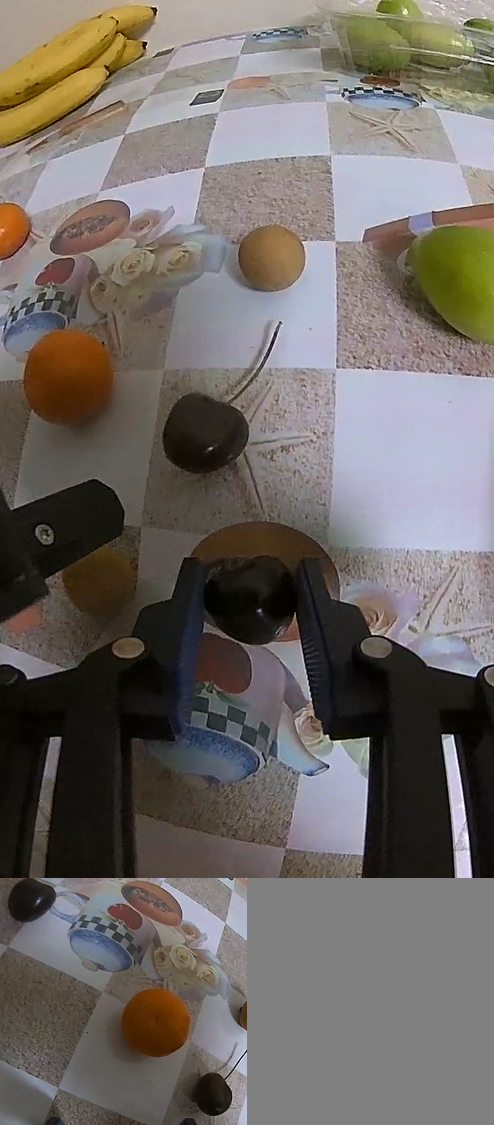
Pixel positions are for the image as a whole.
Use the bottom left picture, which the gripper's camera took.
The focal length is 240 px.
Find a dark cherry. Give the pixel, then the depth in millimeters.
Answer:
(213, 1094), 129 millimeters

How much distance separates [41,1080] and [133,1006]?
0.205ft

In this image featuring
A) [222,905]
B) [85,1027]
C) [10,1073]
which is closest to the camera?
[10,1073]

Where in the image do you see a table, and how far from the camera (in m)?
(22, 1002), 0.127 m

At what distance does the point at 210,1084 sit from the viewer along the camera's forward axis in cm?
13.3

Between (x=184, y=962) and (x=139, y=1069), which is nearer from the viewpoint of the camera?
(x=139, y=1069)

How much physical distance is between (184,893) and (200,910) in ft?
0.068

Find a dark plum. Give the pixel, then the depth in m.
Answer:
[31,900], 0.127 m

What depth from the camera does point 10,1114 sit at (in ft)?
0.348

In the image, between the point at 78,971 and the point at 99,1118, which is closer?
the point at 99,1118

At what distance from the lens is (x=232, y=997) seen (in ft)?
0.592

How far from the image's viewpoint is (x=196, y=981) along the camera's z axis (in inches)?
6.74

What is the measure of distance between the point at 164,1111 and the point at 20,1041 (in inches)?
3.75

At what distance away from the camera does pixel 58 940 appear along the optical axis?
0.478 ft

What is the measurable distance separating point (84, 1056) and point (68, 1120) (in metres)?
0.037

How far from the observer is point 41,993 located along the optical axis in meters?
0.132

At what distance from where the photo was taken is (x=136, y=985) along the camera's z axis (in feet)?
0.505

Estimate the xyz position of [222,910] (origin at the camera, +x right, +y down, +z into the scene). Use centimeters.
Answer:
(9.5, -9.3, 20.9)

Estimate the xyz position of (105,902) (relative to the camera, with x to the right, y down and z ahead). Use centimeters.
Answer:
(-1.2, -7.4, 16.7)

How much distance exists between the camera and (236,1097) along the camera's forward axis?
156 mm
